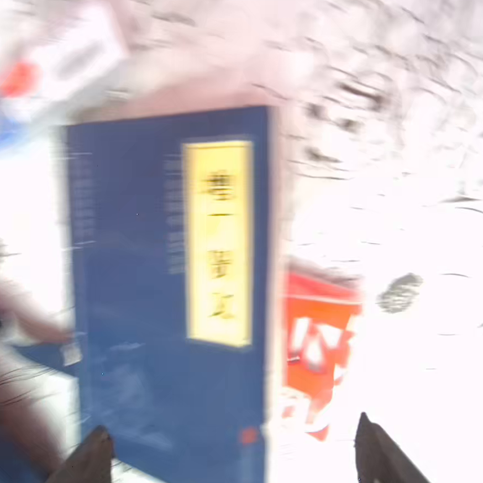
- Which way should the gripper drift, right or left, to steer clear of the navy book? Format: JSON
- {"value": "right"}
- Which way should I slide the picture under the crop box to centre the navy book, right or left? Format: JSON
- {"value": "right"}
